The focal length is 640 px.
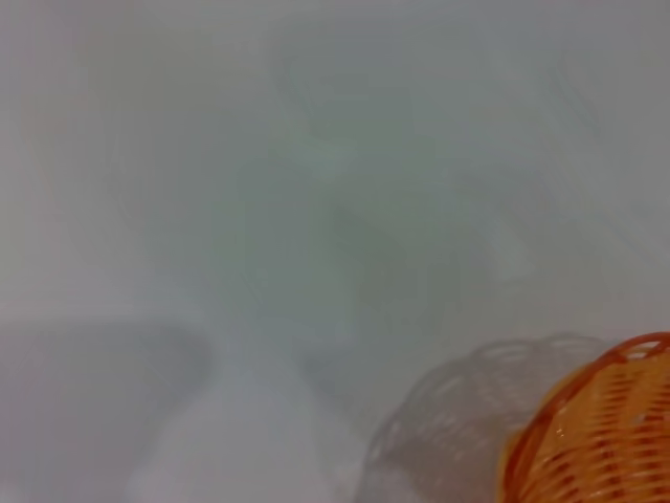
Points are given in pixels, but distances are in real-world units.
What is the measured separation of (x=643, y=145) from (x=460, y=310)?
0.132 meters

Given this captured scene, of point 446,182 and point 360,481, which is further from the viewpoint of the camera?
point 446,182

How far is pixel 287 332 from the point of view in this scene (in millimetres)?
239

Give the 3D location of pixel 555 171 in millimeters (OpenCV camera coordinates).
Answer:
(103, -38, 292)

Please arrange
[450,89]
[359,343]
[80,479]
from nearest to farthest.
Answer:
[80,479]
[359,343]
[450,89]

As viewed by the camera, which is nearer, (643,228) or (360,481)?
(360,481)

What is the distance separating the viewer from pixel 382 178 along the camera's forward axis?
27.0 cm

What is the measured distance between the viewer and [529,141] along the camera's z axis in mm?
294

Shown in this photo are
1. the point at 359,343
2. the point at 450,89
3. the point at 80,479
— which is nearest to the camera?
the point at 80,479

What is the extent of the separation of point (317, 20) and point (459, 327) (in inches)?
5.87

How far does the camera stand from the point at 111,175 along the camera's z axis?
24.3cm

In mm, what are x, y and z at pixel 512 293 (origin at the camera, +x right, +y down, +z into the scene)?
(77, 17, 267)

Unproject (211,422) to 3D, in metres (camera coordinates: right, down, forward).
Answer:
(-0.040, 0.059, 0.222)

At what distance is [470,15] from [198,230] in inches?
6.64

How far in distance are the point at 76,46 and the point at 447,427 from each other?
0.208 metres

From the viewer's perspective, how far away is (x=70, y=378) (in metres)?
0.216

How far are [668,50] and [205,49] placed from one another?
0.235 meters

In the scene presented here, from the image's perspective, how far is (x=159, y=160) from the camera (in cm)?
25.0

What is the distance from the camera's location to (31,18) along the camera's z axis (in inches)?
10.06

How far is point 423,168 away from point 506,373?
0.302 ft

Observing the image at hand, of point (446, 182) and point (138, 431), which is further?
point (446, 182)

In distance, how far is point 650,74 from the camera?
323 mm

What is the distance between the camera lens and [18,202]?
0.760ft
